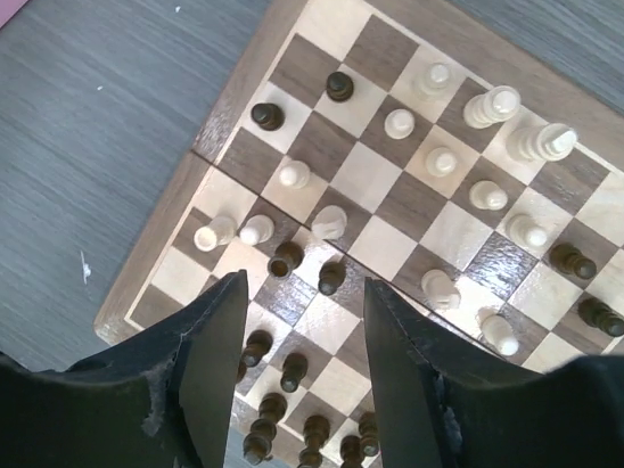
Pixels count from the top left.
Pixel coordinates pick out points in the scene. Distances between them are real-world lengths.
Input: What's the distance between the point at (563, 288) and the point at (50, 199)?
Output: 33.4 cm
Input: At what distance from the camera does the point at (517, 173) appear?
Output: 24.1 cm
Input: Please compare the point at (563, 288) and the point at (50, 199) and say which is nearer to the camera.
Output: The point at (563, 288)
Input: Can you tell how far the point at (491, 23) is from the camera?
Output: 25.3 cm
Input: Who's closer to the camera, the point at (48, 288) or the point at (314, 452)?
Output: The point at (314, 452)
